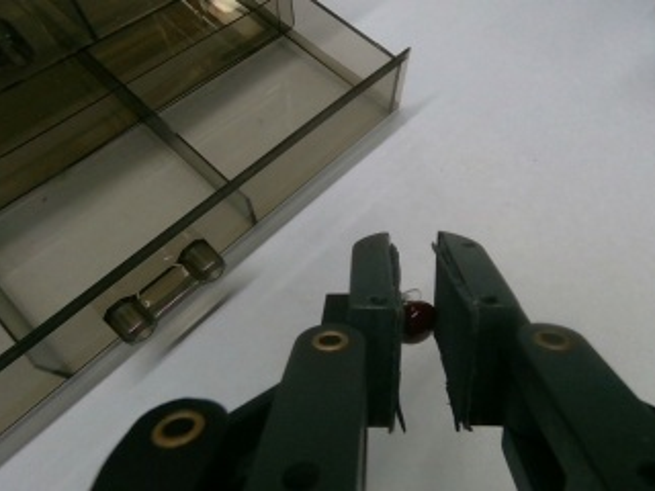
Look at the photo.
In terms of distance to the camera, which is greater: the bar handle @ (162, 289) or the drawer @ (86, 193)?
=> the drawer
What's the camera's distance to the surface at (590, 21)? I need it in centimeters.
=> about 21 cm
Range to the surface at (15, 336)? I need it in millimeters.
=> about 144 mm
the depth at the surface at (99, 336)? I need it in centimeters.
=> about 13 cm
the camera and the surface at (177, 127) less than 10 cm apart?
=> nope
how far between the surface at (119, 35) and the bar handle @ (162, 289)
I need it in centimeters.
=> about 9 cm
